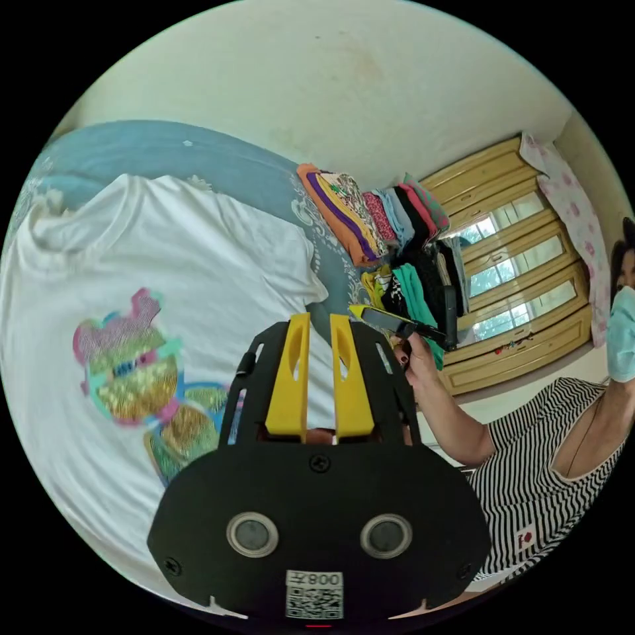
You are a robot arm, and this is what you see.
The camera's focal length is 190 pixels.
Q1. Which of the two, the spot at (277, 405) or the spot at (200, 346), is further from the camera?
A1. The spot at (200, 346)

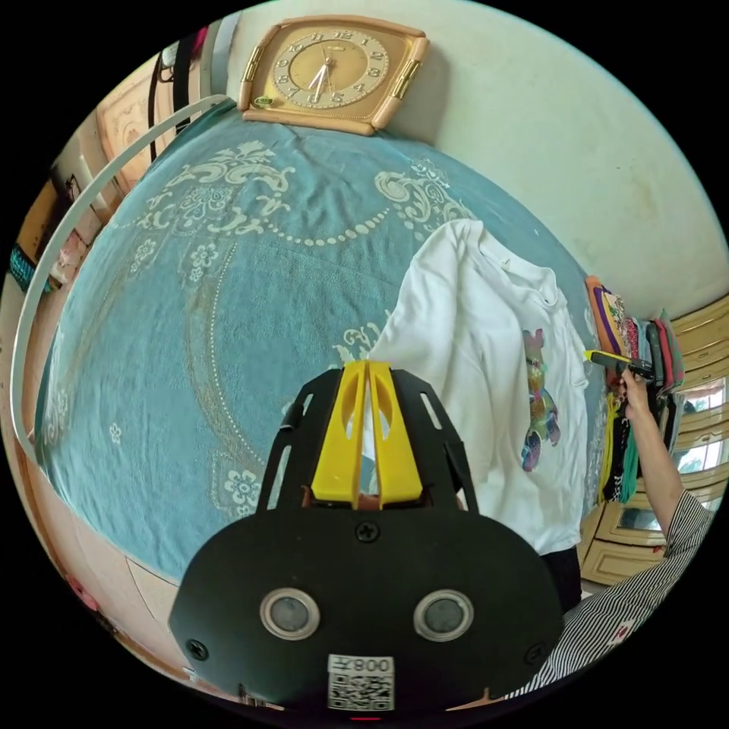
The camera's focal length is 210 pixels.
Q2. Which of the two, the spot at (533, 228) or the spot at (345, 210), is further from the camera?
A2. The spot at (533, 228)

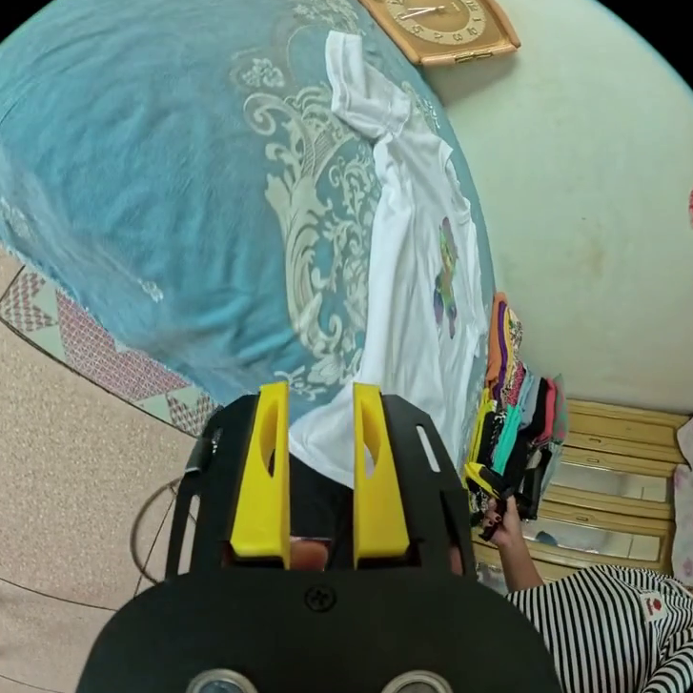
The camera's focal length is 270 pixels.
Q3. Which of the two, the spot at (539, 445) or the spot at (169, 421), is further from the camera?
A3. The spot at (539, 445)

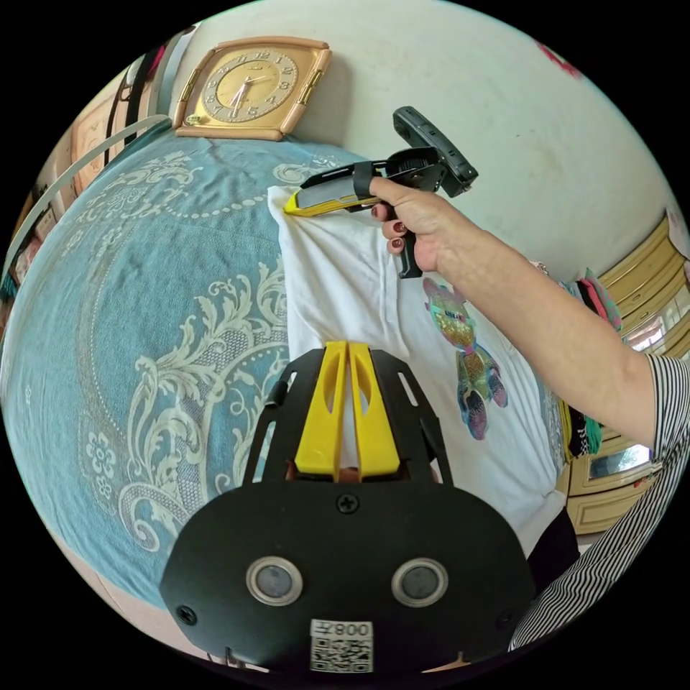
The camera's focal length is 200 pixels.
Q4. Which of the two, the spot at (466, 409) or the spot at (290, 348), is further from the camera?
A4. The spot at (466, 409)

